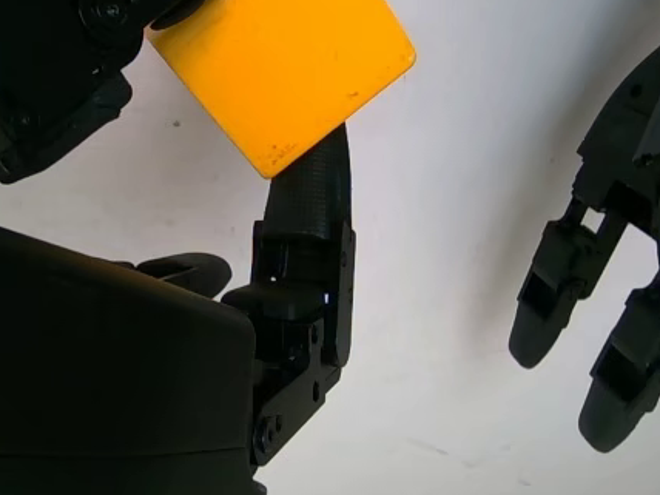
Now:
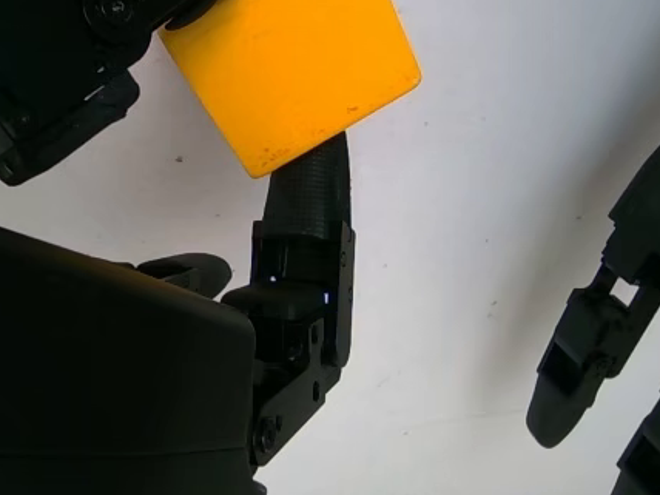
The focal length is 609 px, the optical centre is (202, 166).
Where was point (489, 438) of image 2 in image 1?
[480, 376]
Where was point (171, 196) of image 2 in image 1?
[172, 159]
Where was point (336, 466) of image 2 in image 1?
[339, 410]
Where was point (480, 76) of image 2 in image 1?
[452, 30]
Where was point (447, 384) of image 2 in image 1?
[438, 326]
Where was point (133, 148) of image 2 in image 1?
[134, 115]
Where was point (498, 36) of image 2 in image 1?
out of view
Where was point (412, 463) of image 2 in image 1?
[409, 403]
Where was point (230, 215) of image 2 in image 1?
[227, 173]
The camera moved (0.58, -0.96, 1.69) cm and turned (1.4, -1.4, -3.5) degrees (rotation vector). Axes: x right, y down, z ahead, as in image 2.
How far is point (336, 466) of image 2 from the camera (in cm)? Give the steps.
Match in image 1: (339, 410)
Lens distortion: small
Without the rotation = (339, 410) rotated by (-1.4, 1.4, 3.5) degrees = (340, 437)
Parallax in y = 437 - 466 = -29 px
Pixels from centre = 437 - 166 = 271 px
Depth = (focal length × move down - pixels from centre × move ahead) / parallax = (609 × (-0.96) - 271 × 1.69) / (-29) = (-584.64 - 457.99) / (-29) = -1042.63 / (-29) = 36.0 cm
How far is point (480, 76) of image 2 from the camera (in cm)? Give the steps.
Match in image 1: (452, 30)
Lens distortion: small
Without the rotation = (452, 30) rotated by (-1.4, 1.4, 3.5) degrees = (476, 60)
Parallax in y = 60 - 76 = -16 px
Pixels from centre = 60 - 166 = -106 px
Depth = (focal length × move down - pixels from centre × move ahead) / parallax = (609 × (-0.96) - (-106) × 1.69) / (-16) = (-584.64 - (-179.14)) / (-16) = -405.5 / (-16) = 25.3 cm
